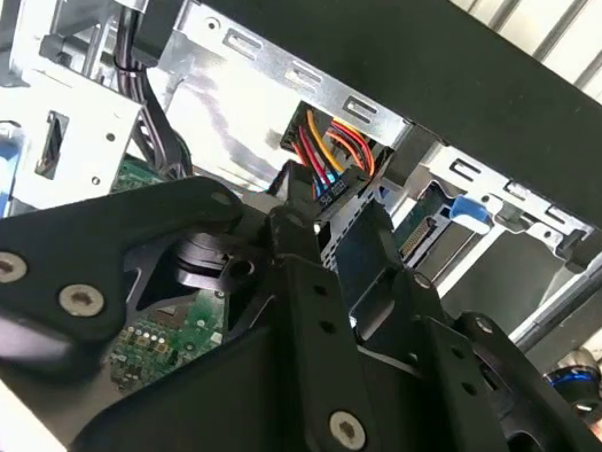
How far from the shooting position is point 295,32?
139mm

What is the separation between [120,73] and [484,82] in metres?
0.135

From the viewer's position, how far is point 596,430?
0.456 metres

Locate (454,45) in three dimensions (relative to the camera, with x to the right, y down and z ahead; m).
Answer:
(0.048, -0.056, 0.142)

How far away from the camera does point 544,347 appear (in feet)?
0.696

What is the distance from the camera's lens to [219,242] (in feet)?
0.335

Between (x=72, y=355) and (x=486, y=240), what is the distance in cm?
18.2

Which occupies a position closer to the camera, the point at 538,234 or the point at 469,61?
the point at 469,61

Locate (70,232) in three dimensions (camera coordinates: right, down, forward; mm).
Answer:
(-40, 1, 78)

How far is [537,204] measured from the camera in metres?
0.177

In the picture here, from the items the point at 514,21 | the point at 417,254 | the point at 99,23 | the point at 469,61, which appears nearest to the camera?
the point at 469,61

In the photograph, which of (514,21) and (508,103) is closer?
(508,103)

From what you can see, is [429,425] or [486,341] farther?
[486,341]

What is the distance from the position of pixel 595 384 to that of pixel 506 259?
28.0 cm

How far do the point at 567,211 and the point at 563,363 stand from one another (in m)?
0.356

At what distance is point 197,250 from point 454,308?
242 millimetres

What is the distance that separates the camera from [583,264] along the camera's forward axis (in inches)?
7.52

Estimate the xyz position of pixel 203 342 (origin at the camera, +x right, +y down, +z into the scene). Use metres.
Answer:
(-0.092, 0.109, 0.426)

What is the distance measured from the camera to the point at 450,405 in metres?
0.078

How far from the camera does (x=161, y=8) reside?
5.42 inches

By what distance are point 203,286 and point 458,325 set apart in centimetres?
6.4

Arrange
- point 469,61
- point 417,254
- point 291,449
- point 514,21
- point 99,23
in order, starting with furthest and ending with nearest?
point 514,21
point 417,254
point 99,23
point 469,61
point 291,449

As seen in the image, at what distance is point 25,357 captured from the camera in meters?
0.062
